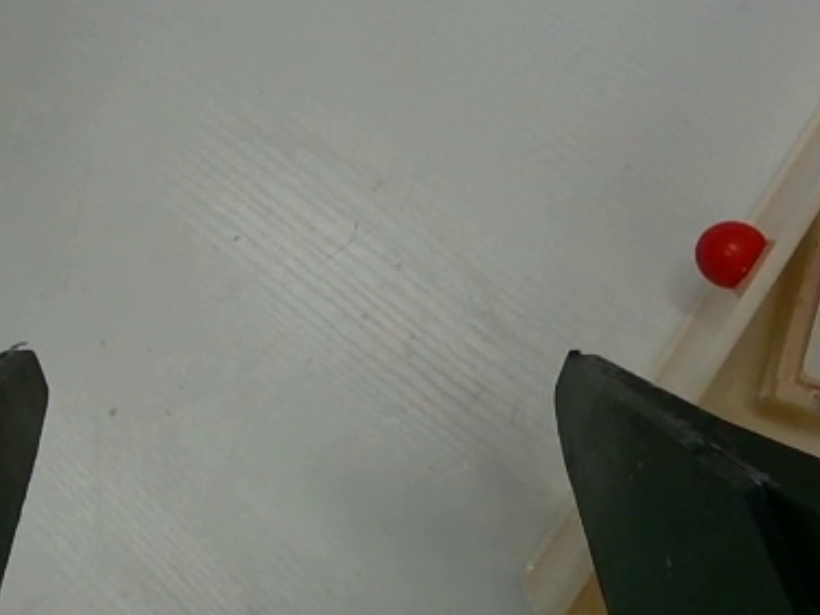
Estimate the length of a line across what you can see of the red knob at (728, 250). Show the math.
Physical size ≈ 1.8 cm
Opposite edges: (707, 276), (749, 226)
Size in pixels = √((749 - 707)² + (276 - 226)²) = 65 px
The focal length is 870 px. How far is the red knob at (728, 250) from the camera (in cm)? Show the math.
Distance from the camera = focal length · physical size / size in pixels = 870 · 1.8 / 65 = 24.1 cm
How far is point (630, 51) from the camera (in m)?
0.299
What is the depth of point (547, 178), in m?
0.293
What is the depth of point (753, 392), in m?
0.263
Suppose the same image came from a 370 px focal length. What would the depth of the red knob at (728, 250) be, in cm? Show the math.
Distance from the camera = focal length · physical size / size in pixels = 370 · 1.8 / 65 = 10.2 cm
